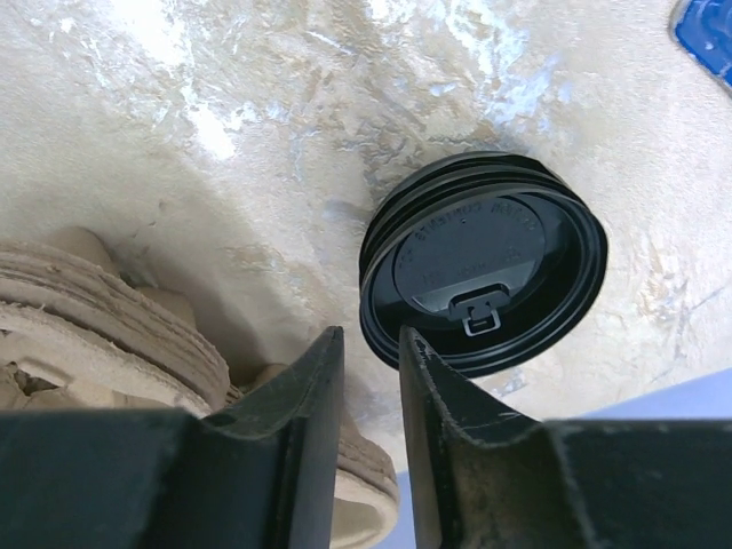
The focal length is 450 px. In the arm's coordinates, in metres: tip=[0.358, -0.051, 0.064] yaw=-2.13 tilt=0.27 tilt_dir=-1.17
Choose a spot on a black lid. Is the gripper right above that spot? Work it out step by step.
Black lid: at (484, 256)
Spot straight below the gripper: (363, 300)
Gap right in the image ≈ 0.046 m
Gap up in the image ≈ 0.010 m
Image right, in the arm's axes = (cos(yaw), sin(yaw)) = (cos(-2.13), sin(-2.13)) = (-0.531, -0.848)
Image up, in the arm's axes = (-sin(yaw), cos(yaw)) = (0.848, -0.531)
Move = gap right × image right + gap up × image up = 0.046 × (-0.531, -0.848) + 0.010 × (0.848, -0.531) = (-0.016, -0.044) m
New position = tip + move = (0.358, -0.051) + (-0.016, -0.044) = (0.342, -0.095) m
Length of the move = √((-0.016)² + (-0.044)²) = 0.047 m
Lined up (within 0.02 m)? 0.047 ≥ 0.02, so no
